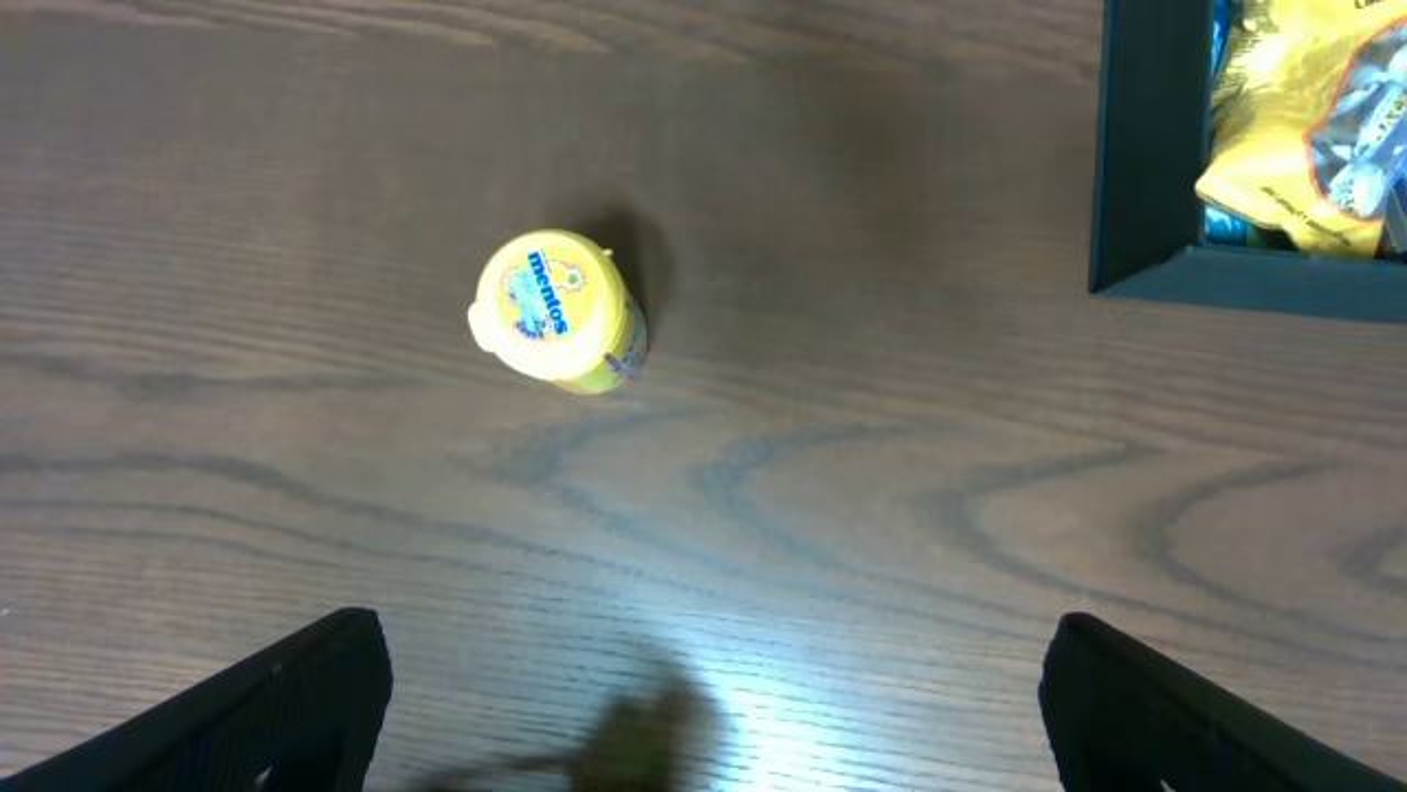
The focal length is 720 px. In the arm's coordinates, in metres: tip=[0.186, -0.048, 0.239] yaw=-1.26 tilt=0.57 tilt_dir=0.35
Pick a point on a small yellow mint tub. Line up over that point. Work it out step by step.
Small yellow mint tub: at (555, 311)
Spot straight below the gripper: (717, 526)
Gap right in the picture: about -0.060 m
Gap up in the picture: about 0.082 m
Picture right, in the arm's axes = (cos(yaw), sin(yaw)) = (cos(-1.26), sin(-1.26)) = (0.306, -0.952)
Picture up, in the arm's axes = (-sin(yaw), cos(yaw)) = (0.952, 0.306)
Move = gap right * picture right + gap up * picture up = -0.060 * (0.306, -0.952) + 0.082 * (0.952, 0.306) = (0.060, 0.082) m
Target = tip + move = (0.186, -0.048) + (0.060, 0.082) = (0.246, 0.034) m
Distance to move = sqrt(0.060^2 + 0.082^2) = 0.102 m
Lined up to begin with (within 0.02 m)? 0.102 >= 0.02, so no
